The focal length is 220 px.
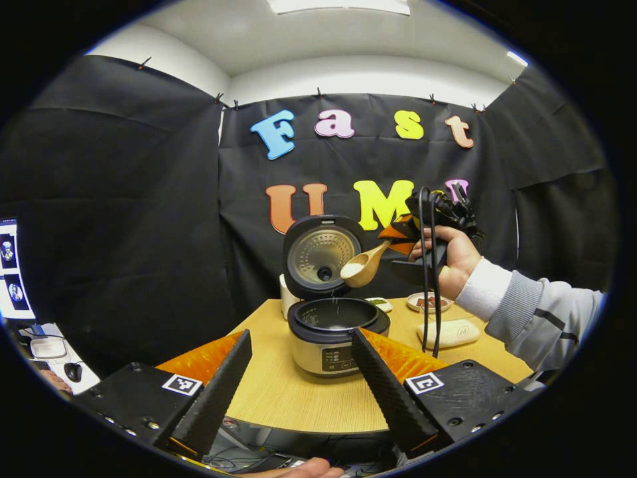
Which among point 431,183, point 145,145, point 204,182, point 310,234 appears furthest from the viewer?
point 431,183

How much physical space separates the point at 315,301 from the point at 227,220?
75.1cm

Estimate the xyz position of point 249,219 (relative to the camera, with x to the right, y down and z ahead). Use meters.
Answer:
(-0.357, -0.116, 1.046)

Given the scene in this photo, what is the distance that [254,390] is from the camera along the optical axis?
31.7 cm

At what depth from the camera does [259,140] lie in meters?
1.06

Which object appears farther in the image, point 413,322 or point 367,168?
point 367,168

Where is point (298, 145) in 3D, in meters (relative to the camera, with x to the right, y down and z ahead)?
(-0.107, -0.591, 1.059)

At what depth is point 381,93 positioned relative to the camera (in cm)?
102.0

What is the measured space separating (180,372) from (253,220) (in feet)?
3.38

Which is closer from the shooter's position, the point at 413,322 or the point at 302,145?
the point at 413,322

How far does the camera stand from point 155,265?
688mm

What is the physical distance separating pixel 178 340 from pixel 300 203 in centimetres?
99.6

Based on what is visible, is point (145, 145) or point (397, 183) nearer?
point (145, 145)

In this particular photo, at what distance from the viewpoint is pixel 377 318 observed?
1.371 feet

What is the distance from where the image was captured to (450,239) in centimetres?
22.9

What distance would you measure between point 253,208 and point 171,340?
0.86 meters

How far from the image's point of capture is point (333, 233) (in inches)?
19.94

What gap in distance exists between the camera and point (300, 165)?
107.0cm

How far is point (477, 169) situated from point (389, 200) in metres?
0.67

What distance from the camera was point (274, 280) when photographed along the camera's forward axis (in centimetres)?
104.3

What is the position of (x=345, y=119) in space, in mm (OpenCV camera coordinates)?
(163, -783, 1035)

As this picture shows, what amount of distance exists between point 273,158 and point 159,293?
0.96 m

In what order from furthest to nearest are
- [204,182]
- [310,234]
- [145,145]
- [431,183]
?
1. [431,183]
2. [204,182]
3. [145,145]
4. [310,234]
